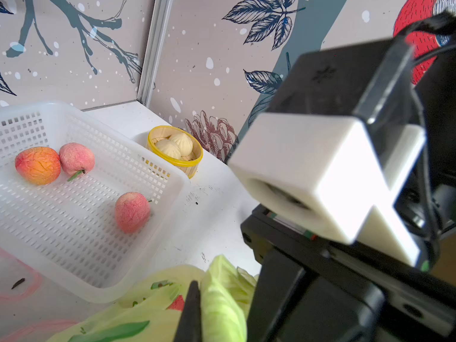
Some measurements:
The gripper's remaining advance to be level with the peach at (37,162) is 26.3 cm.
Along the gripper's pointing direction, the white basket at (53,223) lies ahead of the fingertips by 21.4 cm.
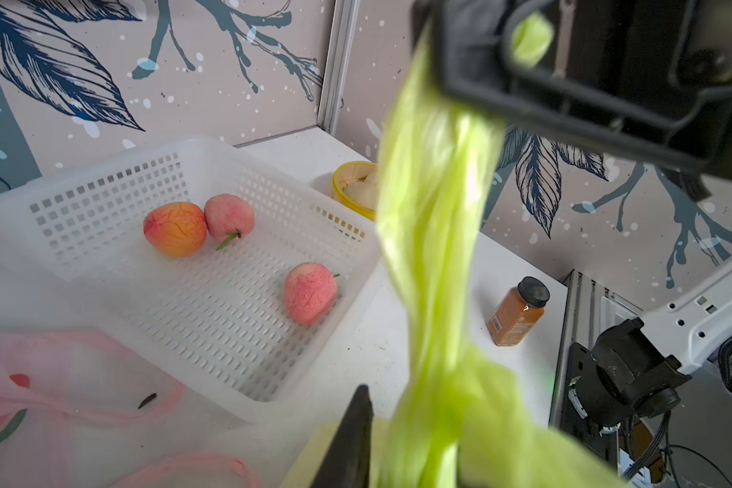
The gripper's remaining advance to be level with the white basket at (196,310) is 23.1 cm.
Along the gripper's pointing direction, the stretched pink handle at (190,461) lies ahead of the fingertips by 9.9 cm.
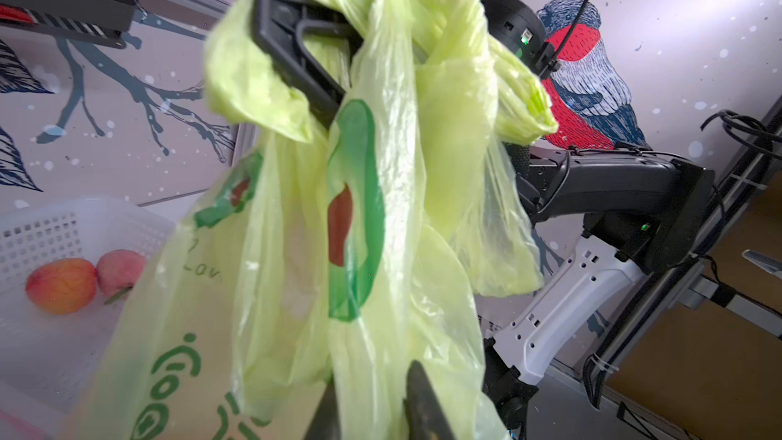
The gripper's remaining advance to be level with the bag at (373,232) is 0.6 cm.
